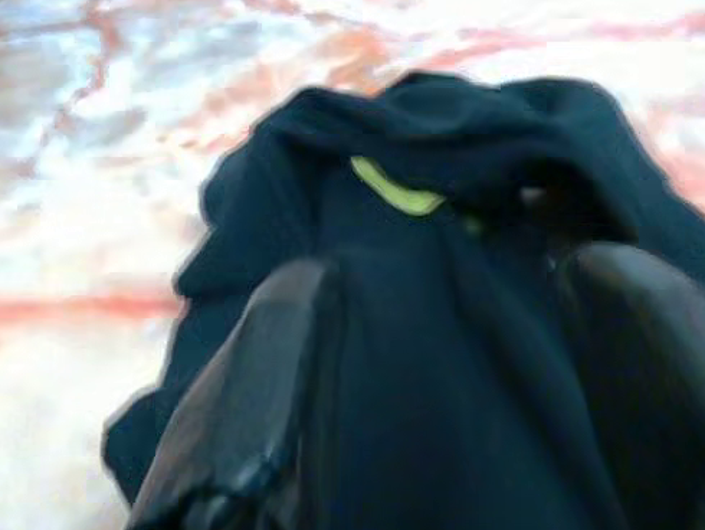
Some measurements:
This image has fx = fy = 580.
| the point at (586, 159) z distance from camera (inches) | 7.2 |
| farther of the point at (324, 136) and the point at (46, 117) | point at (46, 117) |
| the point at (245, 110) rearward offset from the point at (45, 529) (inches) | 7.9 |
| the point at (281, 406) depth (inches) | 2.3 |
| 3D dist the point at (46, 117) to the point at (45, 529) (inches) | 11.8 |
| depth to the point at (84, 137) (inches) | 14.1 |
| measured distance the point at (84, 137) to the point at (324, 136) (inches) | 8.1 |
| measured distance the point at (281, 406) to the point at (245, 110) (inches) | 13.1 |
